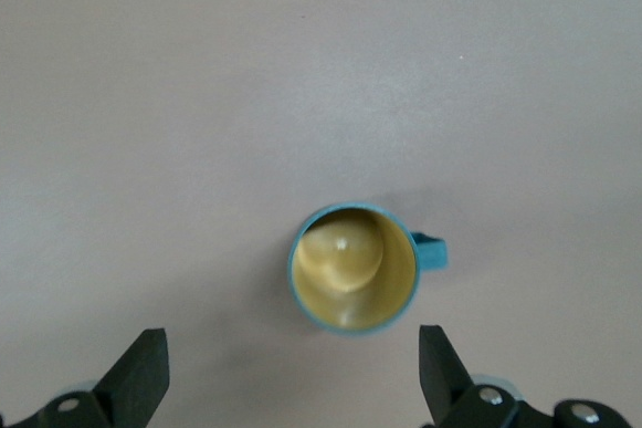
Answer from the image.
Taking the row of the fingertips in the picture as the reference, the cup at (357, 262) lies above it.
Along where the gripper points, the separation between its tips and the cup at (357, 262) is 7.4 in.
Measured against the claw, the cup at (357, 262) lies right.
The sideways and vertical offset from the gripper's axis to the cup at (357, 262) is 1.7 in to the right and 1.3 in down.
